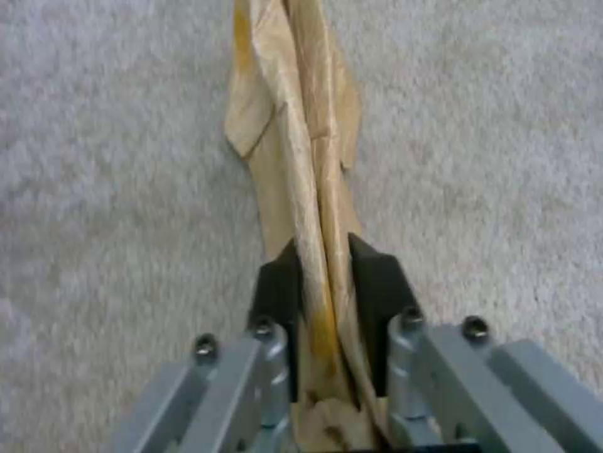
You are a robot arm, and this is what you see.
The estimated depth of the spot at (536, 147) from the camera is 21 centimetres.
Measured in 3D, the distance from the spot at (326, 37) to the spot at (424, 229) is 9 centimetres.
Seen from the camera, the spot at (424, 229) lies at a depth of 17 centimetres.
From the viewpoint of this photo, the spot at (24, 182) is 13 centimetres away.
